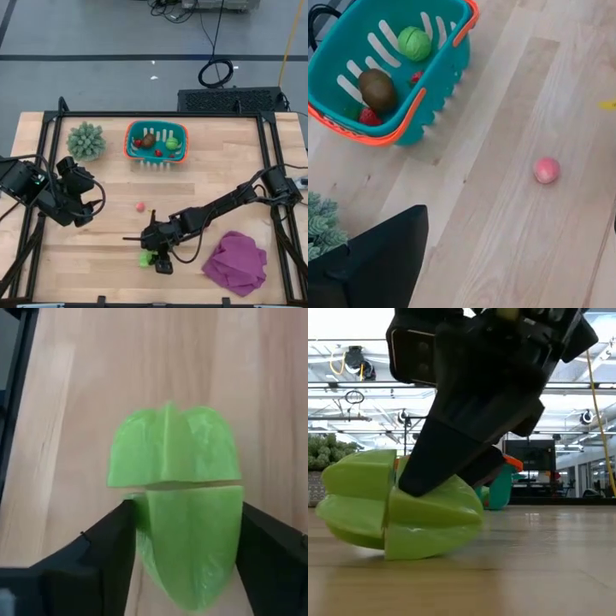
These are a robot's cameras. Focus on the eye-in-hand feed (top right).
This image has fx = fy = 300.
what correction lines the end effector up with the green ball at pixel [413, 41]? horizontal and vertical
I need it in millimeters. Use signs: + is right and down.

-134, -79

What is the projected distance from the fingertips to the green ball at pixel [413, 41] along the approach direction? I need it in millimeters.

385

